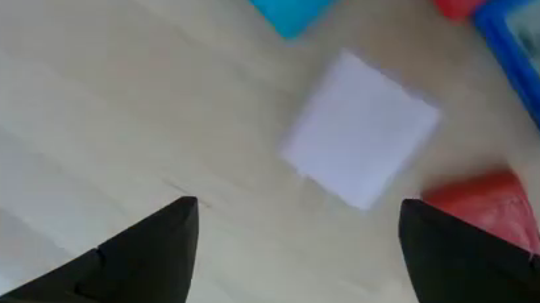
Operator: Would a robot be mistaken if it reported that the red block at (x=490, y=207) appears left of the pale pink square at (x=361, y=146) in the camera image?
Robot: yes
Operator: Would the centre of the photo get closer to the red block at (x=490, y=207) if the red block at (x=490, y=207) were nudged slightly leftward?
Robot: yes
